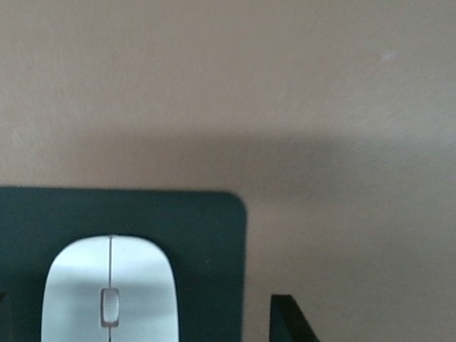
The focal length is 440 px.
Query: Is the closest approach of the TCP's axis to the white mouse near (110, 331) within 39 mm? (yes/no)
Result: yes
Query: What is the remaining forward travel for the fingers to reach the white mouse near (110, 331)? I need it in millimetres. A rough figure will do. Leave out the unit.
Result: 25
